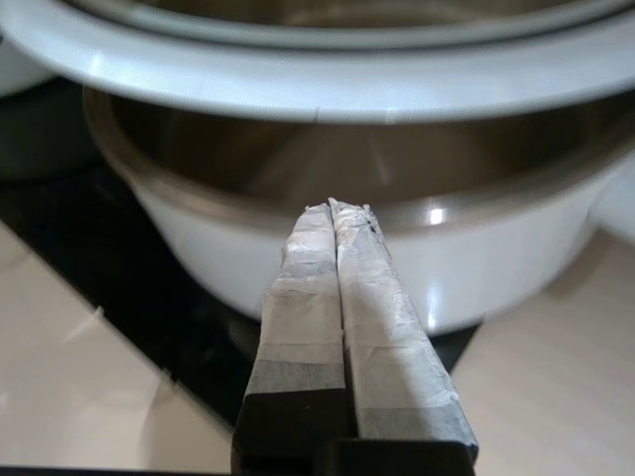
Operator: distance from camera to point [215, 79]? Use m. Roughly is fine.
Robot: 0.13
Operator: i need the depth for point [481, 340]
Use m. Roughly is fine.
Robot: 0.25
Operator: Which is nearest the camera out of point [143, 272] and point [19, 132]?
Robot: point [143, 272]
